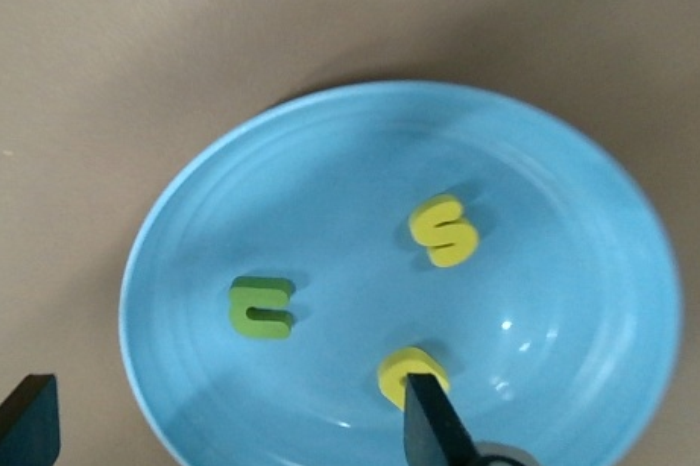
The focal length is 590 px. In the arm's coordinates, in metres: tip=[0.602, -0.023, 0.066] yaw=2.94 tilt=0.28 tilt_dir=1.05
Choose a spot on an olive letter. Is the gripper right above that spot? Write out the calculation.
Olive letter: pixel (263, 305)
Going straight down, the gripper lands at: (258, 267)
Offset right in the image ≈ 0.001 m
Offset up in the image ≈ -0.017 m
Image right, in the arm's axes = (cos(yaw), sin(yaw)) = (cos(2.94), sin(2.94)) = (-0.980, 0.200)
Image up, in the arm's axes = (-sin(yaw), cos(yaw)) = (-0.200, -0.980)
Move = offset right × image right + offset up × image up = 0.001 × (-0.980, 0.200) + (-0.017) × (-0.200, -0.980) = (0.002, 0.017) m
Goal = tip + move = (0.602, -0.023) + (0.002, 0.017) = (0.604, -0.006) m
Length of the move = √(0.002² + 0.017²) = 0.017 m
Lined up (within 0.02 m)? 0.017 < 0.02, so yes
